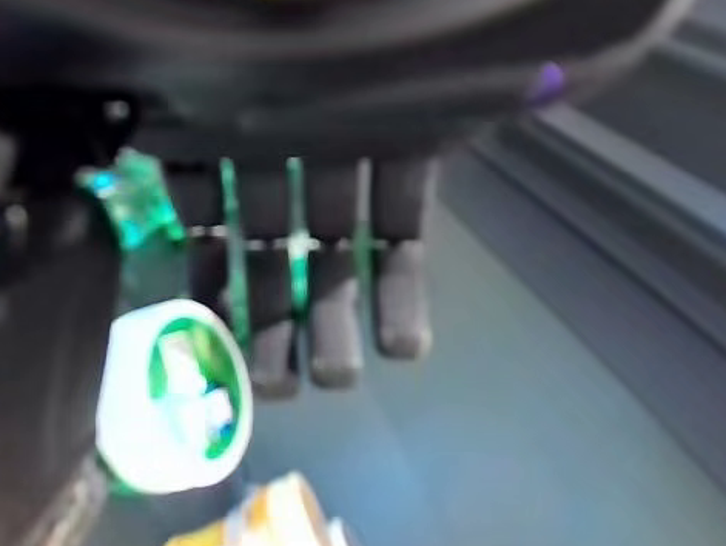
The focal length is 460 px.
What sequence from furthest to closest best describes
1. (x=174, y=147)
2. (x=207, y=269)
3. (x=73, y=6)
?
(x=207, y=269) > (x=174, y=147) > (x=73, y=6)

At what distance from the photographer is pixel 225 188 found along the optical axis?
0.440 ft

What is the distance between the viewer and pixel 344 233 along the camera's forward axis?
128 millimetres

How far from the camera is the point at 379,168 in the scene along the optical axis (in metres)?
0.11

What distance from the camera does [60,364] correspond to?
61 mm

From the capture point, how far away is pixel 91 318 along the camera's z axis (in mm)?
64

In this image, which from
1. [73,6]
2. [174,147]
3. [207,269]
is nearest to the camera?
[73,6]

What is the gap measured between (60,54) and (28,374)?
0.04 meters

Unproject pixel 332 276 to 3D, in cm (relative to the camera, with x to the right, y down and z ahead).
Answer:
(-0.9, 0.1, 12.6)

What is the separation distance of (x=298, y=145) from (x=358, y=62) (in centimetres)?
3.0

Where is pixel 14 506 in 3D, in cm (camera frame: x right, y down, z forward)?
(-4.9, 3.3, 6.0)

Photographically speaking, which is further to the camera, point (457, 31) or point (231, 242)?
point (231, 242)

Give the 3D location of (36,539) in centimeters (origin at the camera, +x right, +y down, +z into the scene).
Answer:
(-5.0, 4.1, 6.6)

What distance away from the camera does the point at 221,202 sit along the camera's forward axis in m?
0.13

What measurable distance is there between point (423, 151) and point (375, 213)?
38mm

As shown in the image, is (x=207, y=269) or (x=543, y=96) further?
(x=207, y=269)

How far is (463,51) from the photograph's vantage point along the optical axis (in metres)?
0.05

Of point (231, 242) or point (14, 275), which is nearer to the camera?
point (14, 275)

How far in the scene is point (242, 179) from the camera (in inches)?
4.77

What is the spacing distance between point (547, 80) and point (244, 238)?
94 millimetres

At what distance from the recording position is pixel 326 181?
0.378 ft

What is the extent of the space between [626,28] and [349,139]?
0.04 m
